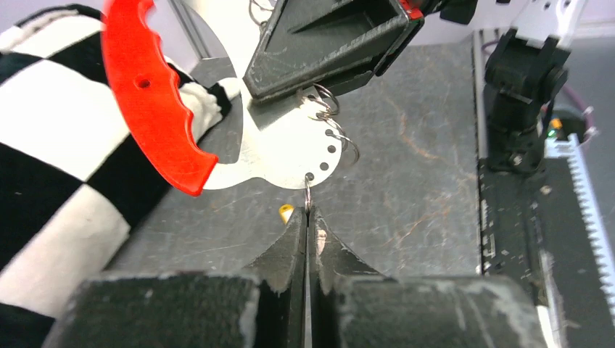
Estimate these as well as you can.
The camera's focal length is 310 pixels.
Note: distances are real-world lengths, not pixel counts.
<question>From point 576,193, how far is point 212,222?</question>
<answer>51.5 centimeters</answer>
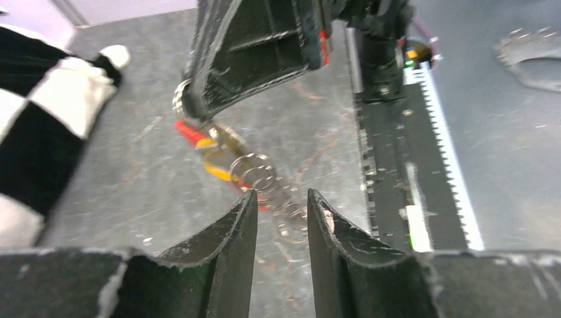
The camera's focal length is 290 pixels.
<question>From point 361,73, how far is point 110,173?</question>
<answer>48.3 centimeters</answer>
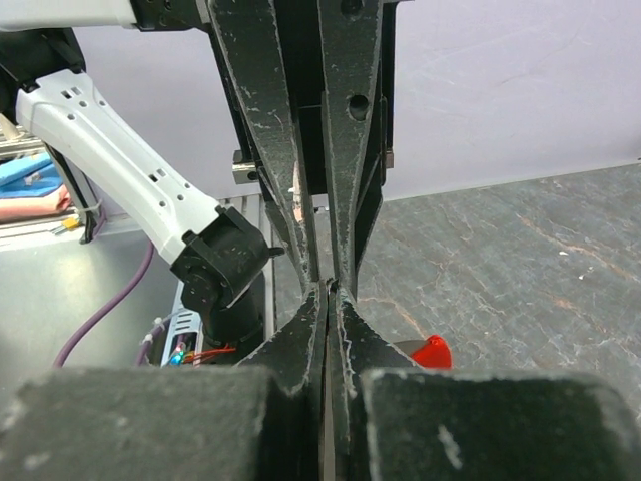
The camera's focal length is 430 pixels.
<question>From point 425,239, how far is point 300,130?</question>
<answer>47.0 centimeters</answer>
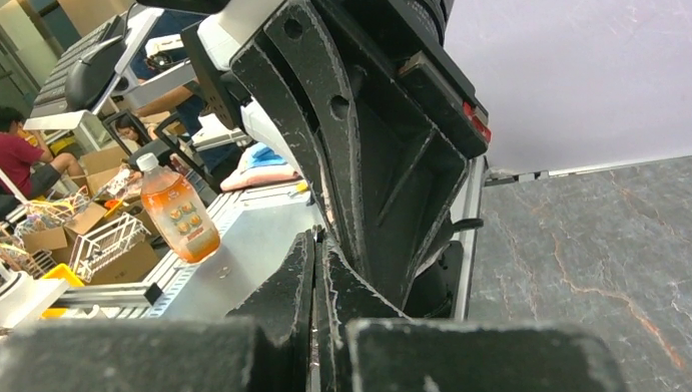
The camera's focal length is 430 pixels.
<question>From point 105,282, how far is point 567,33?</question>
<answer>242.9 centimeters</answer>
